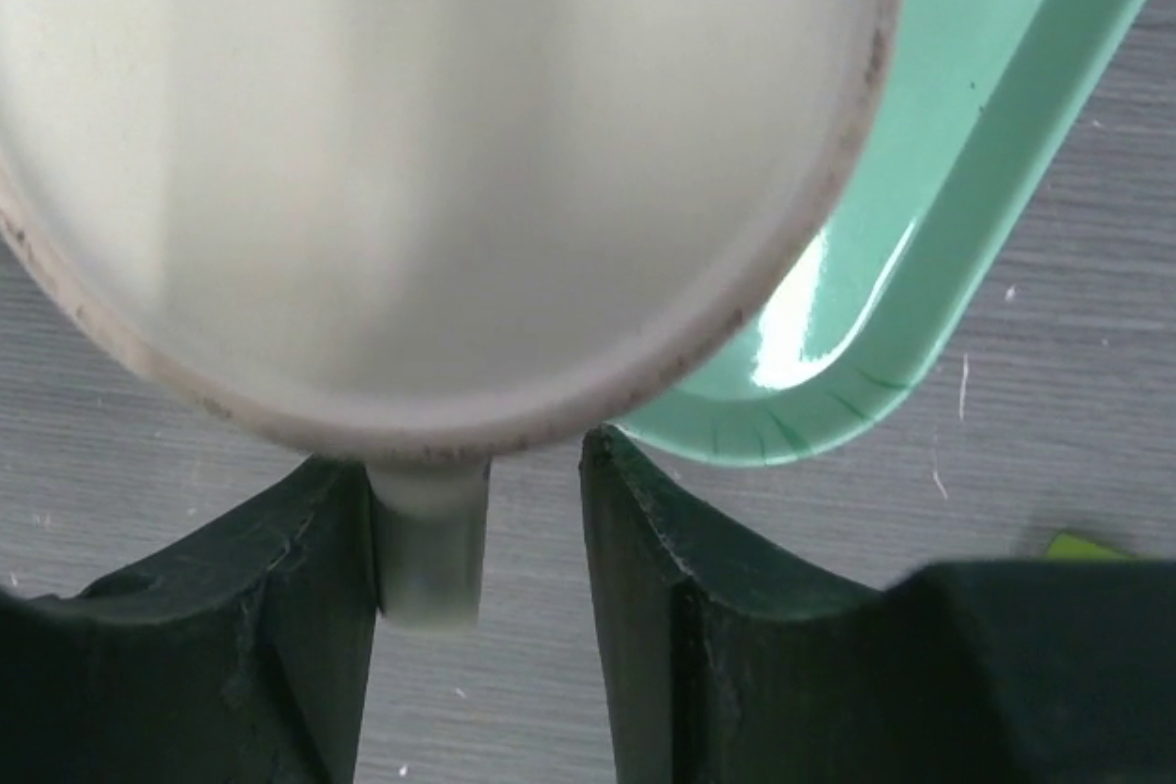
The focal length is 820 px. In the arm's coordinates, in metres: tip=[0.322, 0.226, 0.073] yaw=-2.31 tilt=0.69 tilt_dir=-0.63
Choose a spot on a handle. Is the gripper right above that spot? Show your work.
Handle: pixel (429, 506)
Spot straight below the gripper: (482, 441)
Error right in the picture ≈ -0.004 m
Error up in the picture ≈ 0.002 m
Picture right, in the arm's axes = (cos(yaw), sin(yaw)) = (cos(-2.31), sin(-2.31)) = (-0.674, -0.739)
Picture up, in the arm's axes = (-sin(yaw), cos(yaw)) = (0.739, -0.674)
Move = error right × picture right + error up × picture up = -0.004 × (-0.674, -0.739) + 0.002 × (0.739, -0.674) = (0.004, 0.002) m
Goal = tip + move = (0.322, 0.226) + (0.004, 0.002) = (0.326, 0.228) m
Length of the move = √(0.004² + 0.002²) = 0.004 m
Lined up (within 0.02 m)? 0.004 < 0.02, so yes
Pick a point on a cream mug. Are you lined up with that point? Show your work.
Cream mug: pixel (406, 136)
Spot straight below the gripper: (482, 441)
Error right in the picture ≈ -0.002 m
Error up in the picture ≈ 0.051 m
Picture right, in the arm's axes = (cos(yaw), sin(yaw)) = (cos(-2.31), sin(-2.31)) = (-0.674, -0.739)
Picture up, in the arm's axes = (-sin(yaw), cos(yaw)) = (0.739, -0.674)
Move = error right × picture right + error up × picture up = -0.002 × (-0.674, -0.739) + 0.051 × (0.739, -0.674) = (0.039, -0.033) m
Goal = tip + move = (0.322, 0.226) + (0.039, -0.033) = (0.361, 0.193) m
Length of the move = √(0.039² + (-0.033)²) = 0.051 m
Lined up (within 0.02 m)? 0.051 ≥ 0.02, so no
